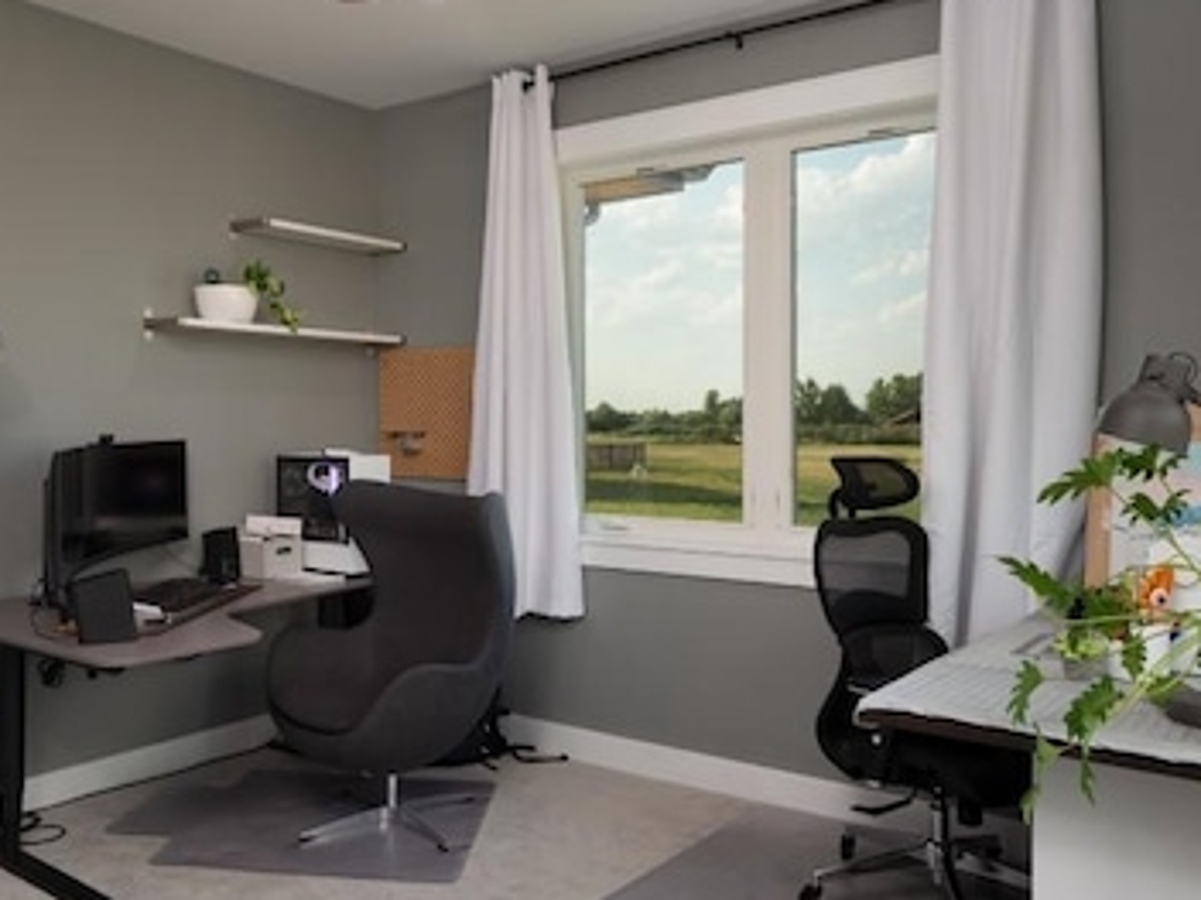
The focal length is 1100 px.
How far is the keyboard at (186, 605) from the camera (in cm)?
338.1
